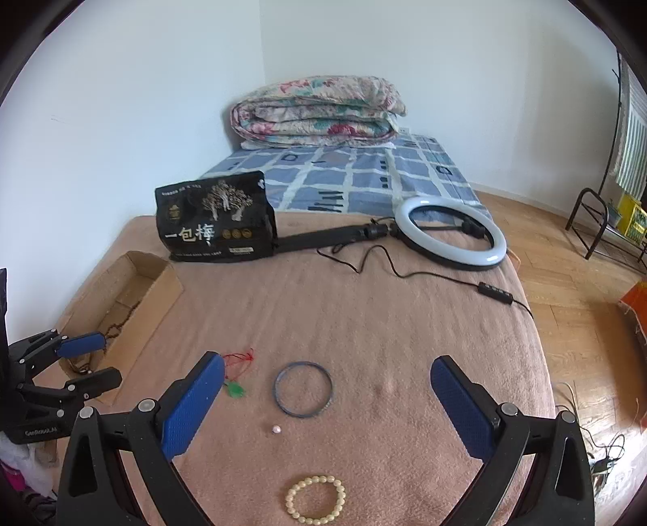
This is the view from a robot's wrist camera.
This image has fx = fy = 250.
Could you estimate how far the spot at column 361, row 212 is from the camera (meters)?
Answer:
0.552
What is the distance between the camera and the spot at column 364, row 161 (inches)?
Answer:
32.0
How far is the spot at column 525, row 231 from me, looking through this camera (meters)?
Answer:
1.050
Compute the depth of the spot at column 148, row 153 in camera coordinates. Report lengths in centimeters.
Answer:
56.7
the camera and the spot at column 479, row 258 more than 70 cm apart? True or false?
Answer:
False.
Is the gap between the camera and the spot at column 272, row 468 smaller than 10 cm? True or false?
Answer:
False.
